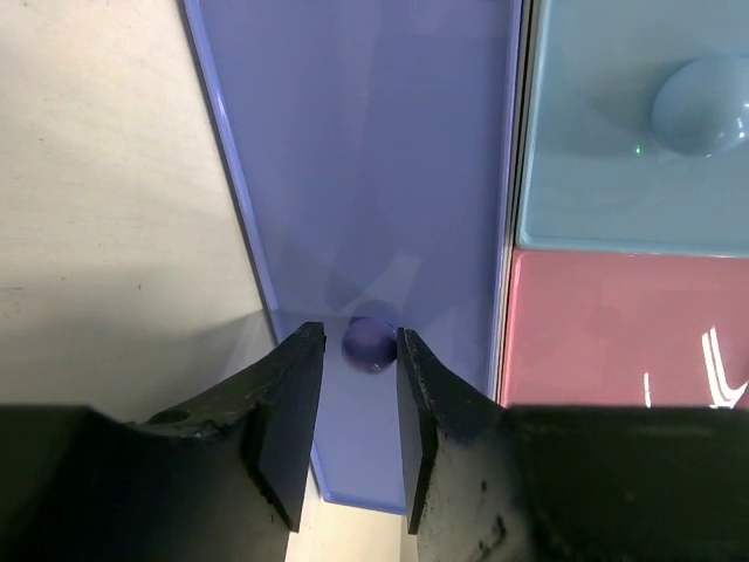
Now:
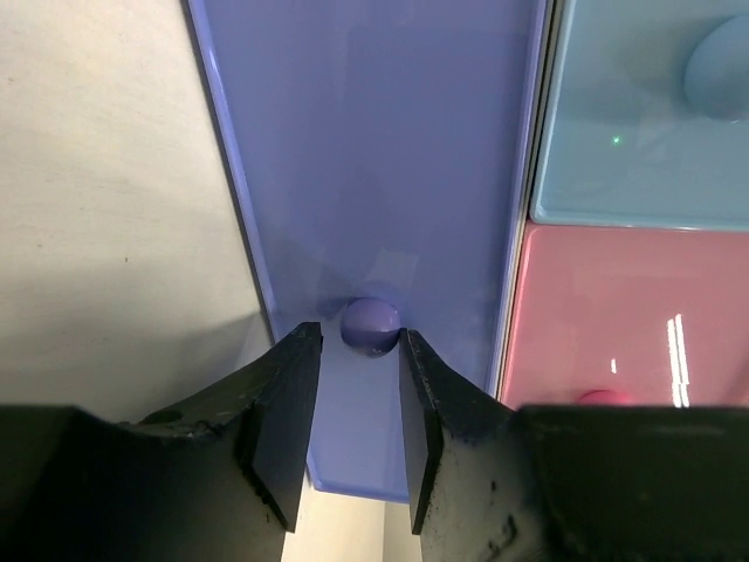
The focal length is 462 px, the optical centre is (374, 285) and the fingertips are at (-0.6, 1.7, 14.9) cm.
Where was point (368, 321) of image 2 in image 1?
[369, 338]
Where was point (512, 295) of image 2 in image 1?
[504, 311]
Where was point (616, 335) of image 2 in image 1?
[617, 353]
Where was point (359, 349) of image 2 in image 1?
[361, 366]
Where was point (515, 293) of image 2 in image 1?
[507, 310]
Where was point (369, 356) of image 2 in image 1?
[370, 372]
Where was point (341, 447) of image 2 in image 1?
[347, 462]
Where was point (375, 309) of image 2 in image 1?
[375, 327]
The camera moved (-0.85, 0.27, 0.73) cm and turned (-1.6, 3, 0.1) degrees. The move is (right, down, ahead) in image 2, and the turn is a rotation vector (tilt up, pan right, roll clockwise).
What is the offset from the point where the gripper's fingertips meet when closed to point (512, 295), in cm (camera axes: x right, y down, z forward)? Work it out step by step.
Same point in image 1: (504, 311)
Lens distortion: small
Corrected for the turn = (504, 311) rotated by (1.6, -3, -0.1) degrees = (478, 298)
Disparity in x = 478 - 512 = -34 px
Pixels from centre = 478 - 374 = 104 px
Depth = (focal length * move right - pixels from centre * move ahead) / disparity = (462 * (-0.85) - 104 * 0.73) / (-34) = (-392.7 - 75.92) / (-34) = -468.62 / (-34) = 13.8 cm
Right of the camera = (x - centre x) * depth / focal length = (512 - 374) * 13.8 / 462 = 4.1 cm
Down from the camera = (y - centre y) * depth / focal length = (295 - 285) * 13.8 / 462 = 0.3 cm
Offset = (right, down, depth) - fingertips = (4.1, 0.3, 13.8) - (-0.6, 1.7, 14.9) = (4.7, -1.4, -1.1) cm
Between the fingers? maybe
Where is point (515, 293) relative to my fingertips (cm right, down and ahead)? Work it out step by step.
Same point in image 1: (507, 310)
Lens distortion: small
Corrected for the turn = (507, 310) rotated by (1.6, -3, -0.1) degrees = (481, 297)
Disparity in x = 481 - 515 = -34 px
Pixels from centre = 481 - 374 = 107 px
Depth = (focal length * move right - pixels from centre * move ahead) / disparity = (462 * (-0.85) - 107 * 0.73) / (-34) = (-392.7 - 78.11) / (-34) = -470.81 / (-34) = 13.8 cm
Right of the camera = (x - centre x) * depth / focal length = (515 - 374) * 13.8 / 462 = 4.2 cm
Down from the camera = (y - centre y) * depth / focal length = (293 - 285) * 13.8 / 462 = 0.2 cm
Offset = (right, down, depth) - fingertips = (4.2, 0.2, 13.8) - (-0.6, 1.7, 14.9) = (4.8, -1.5, -1.1) cm
Between the fingers? maybe
